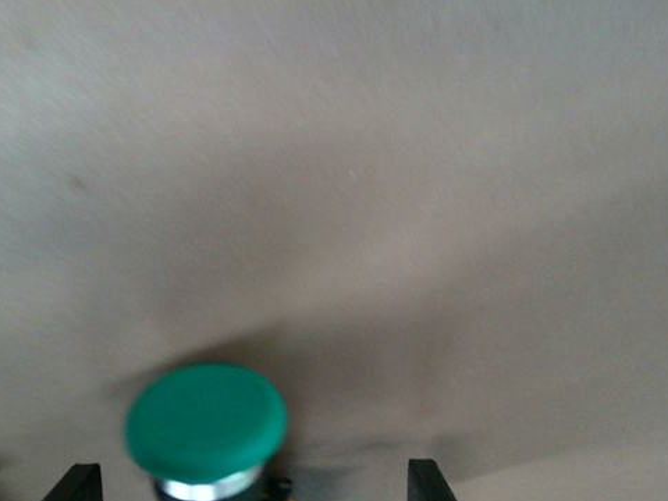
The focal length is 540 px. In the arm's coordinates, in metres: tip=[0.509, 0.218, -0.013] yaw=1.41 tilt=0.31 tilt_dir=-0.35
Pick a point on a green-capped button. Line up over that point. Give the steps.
Green-capped button: pixel (205, 418)
Spot straight below the gripper: (257, 475)
Offset right in the picture ~ -0.008 m
Offset up in the picture ~ 0.038 m
Picture right, in the arm's axes = (cos(yaw), sin(yaw)) = (cos(1.41), sin(1.41)) = (0.160, 0.987)
Picture up, in the arm's axes = (-sin(yaw), cos(yaw)) = (-0.987, 0.160)
Move = offset right * picture right + offset up * picture up = -0.008 * (0.160, 0.987) + 0.038 * (-0.987, 0.160) = (-0.039, -0.002) m
New position = tip + move = (0.509, 0.218) + (-0.039, -0.002) = (0.470, 0.216) m
Length of the move = sqrt((-0.039)**2 + (-0.002)**2) = 0.039 m
Already lined up (within 0.02 m)? 0.039 >= 0.02, so no
